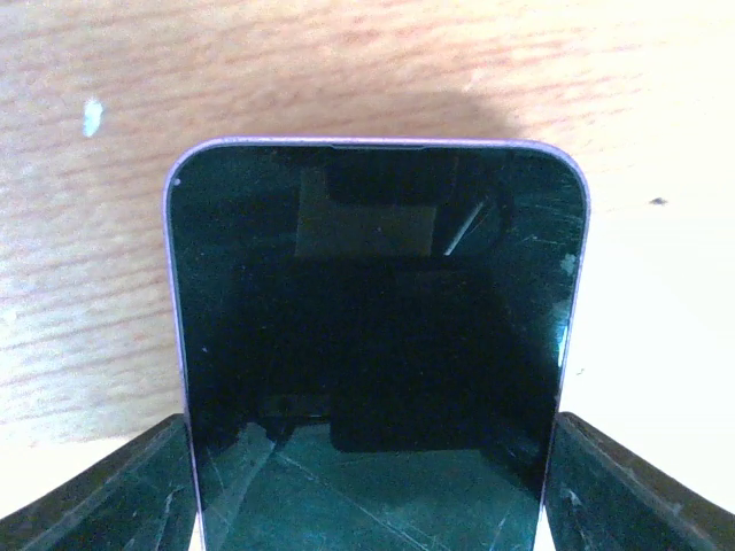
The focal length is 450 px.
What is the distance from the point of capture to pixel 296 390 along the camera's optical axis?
84 mm

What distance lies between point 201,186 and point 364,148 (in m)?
0.027

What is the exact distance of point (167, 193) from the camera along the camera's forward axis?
74 mm

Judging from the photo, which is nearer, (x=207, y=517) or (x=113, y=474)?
(x=113, y=474)

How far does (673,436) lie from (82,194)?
0.142 meters

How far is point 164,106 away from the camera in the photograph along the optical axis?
0.081 meters

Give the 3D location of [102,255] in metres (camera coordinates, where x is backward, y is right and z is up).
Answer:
(-0.088, -0.052, 0.004)

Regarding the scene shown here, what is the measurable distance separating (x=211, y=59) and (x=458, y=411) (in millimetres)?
79

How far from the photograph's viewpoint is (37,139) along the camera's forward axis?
81mm

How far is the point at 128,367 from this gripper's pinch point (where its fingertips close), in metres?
0.054

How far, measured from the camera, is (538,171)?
0.242 feet

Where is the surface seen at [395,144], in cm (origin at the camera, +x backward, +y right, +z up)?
(-7.3, 0.5, 2.2)

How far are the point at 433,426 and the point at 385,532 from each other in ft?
0.088

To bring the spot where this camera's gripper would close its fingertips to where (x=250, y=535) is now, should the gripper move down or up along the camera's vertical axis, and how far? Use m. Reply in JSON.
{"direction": "down", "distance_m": 0.020}

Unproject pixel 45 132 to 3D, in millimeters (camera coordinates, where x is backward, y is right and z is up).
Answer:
(-81, -58, 26)

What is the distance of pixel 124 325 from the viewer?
9.3cm

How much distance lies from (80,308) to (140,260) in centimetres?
1.7

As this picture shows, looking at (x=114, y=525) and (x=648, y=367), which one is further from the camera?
(x=648, y=367)

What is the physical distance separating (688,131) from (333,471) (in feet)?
0.316

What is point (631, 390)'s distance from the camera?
10.4 centimetres

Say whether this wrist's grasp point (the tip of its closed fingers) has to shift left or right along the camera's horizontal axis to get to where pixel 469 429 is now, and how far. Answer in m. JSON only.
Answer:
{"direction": "right", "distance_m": 0.019}

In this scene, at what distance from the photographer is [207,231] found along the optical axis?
76mm

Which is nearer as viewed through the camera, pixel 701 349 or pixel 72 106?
pixel 72 106

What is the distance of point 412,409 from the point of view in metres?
0.085

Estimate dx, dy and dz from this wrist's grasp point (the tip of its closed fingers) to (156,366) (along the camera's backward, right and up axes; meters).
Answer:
(-0.001, -0.046, 0.015)
